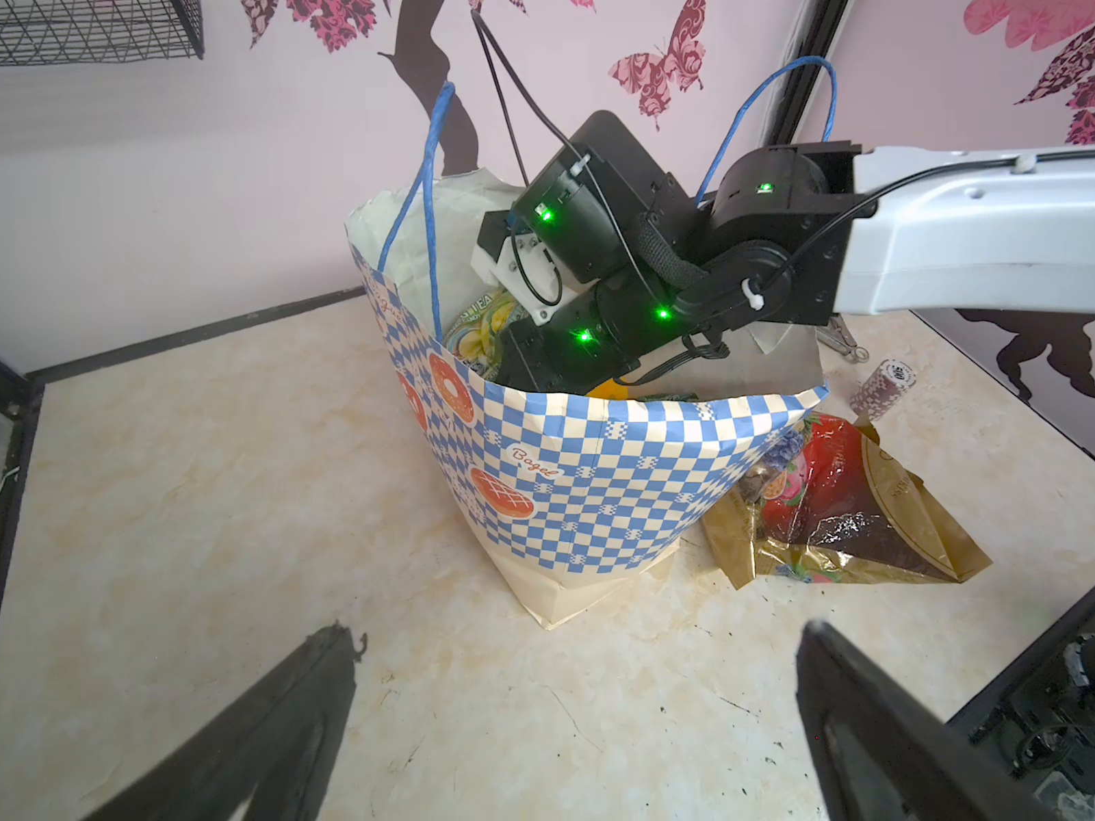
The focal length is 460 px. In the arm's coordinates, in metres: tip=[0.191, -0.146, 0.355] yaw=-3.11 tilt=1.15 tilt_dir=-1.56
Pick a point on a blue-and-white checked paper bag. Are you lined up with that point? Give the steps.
Blue-and-white checked paper bag: pixel (588, 484)
Where the gripper would land, going straight down: (549, 755)
Gap right in the image ≈ 0.020 m
Gap up in the image ≈ 0.116 m
Image right, in the arm's axes = (cos(yaw), sin(yaw)) = (cos(-3.11), sin(-3.11)) = (-1.000, -0.032)
Image up, in the arm's axes = (-sin(yaw), cos(yaw)) = (0.032, -1.000)
Move = gap right * image right + gap up * image up = 0.020 * (-1.000, -0.032) + 0.116 * (0.032, -1.000) = (-0.016, -0.117) m
Goal = tip + move = (0.191, -0.146) + (-0.016, -0.117) = (0.175, -0.263) m
Distance to move = sqrt((-0.016)^2 + (-0.117)^2) = 0.118 m
Lined up (within 0.02 m)? 0.118 >= 0.02, so no
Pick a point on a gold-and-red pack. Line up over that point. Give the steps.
Gold-and-red pack: pixel (844, 506)
Where the gripper would land, going straight down: (549, 755)
Gap right in the image ≈ 0.276 m
Gap up in the image ≈ 0.175 m
Image right, in the arm's axes = (cos(yaw), sin(yaw)) = (cos(-3.11), sin(-3.11)) = (-1.000, -0.032)
Image up, in the arm's axes = (-sin(yaw), cos(yaw)) = (0.032, -1.000)
Move = gap right * image right + gap up * image up = 0.276 * (-1.000, -0.032) + 0.175 * (0.032, -1.000) = (-0.270, -0.184) m
Goal = tip + move = (0.191, -0.146) + (-0.270, -0.184) = (-0.079, -0.330) m
Distance to move = sqrt((-0.270)^2 + (-0.184)^2) = 0.327 m
Lined up before moving (within 0.02 m)? 0.327 >= 0.02, so no
